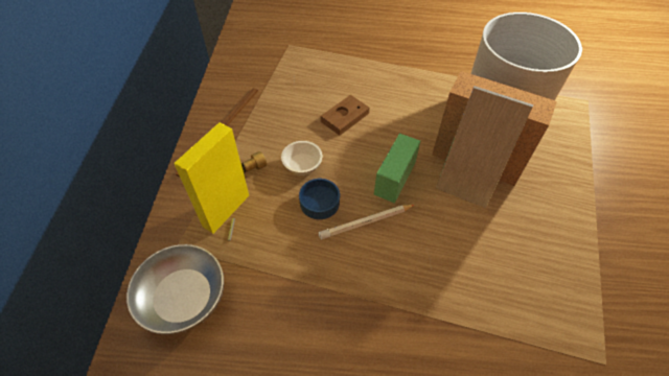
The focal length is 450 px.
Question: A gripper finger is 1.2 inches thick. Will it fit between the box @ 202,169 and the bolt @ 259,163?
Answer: No

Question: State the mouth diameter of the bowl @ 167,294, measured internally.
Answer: 4.2 inches

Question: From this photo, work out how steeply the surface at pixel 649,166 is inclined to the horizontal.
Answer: 0 degrees

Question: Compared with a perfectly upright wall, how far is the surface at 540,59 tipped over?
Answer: 1 degree

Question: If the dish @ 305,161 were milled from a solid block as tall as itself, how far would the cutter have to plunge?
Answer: 0.7 inches

